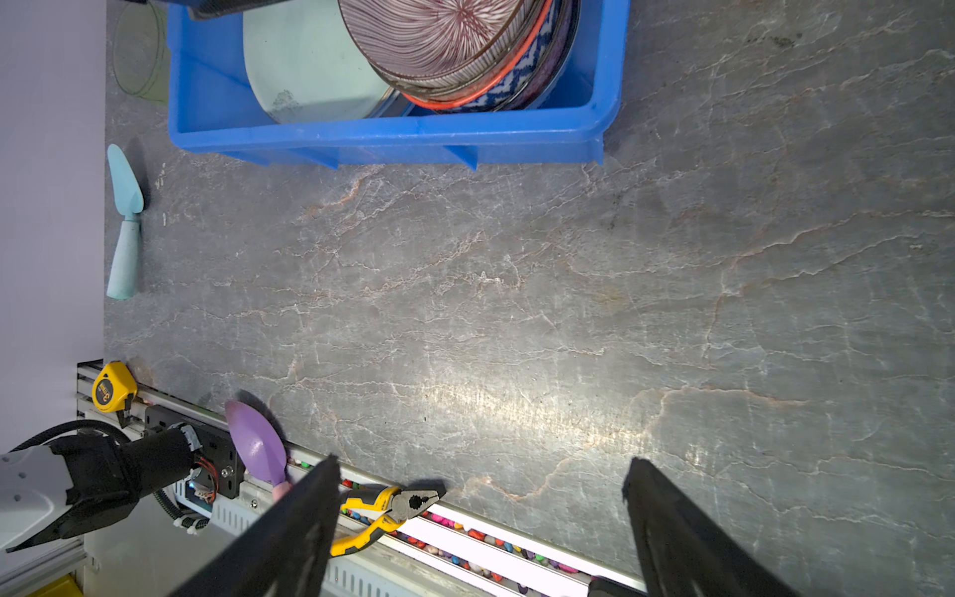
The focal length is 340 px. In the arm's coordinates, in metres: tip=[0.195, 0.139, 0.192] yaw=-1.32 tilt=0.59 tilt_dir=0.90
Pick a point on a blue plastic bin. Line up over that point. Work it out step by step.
Blue plastic bin: at (246, 142)
Going straight down, the gripper lands at: (567, 354)
Gap right in the image ≈ -0.223 m
Gap up in the image ≈ 0.153 m
Image right, in the arm's axes = (cos(yaw), sin(yaw)) = (cos(-1.32), sin(-1.32)) = (0.248, -0.969)
Image up, in the arm's axes = (-sin(yaw), cos(yaw)) = (0.969, 0.248)
Move = gap right × image right + gap up × image up = -0.223 × (0.248, -0.969) + 0.153 × (0.969, 0.248) = (0.093, 0.254) m
New position = tip + move = (0.195, 0.139) + (0.093, 0.254) = (0.288, 0.393) m
Length of the move = √(0.093² + 0.254²) = 0.270 m
Lined up before the move (within 0.02 m)? 0.270 ≥ 0.02, so no
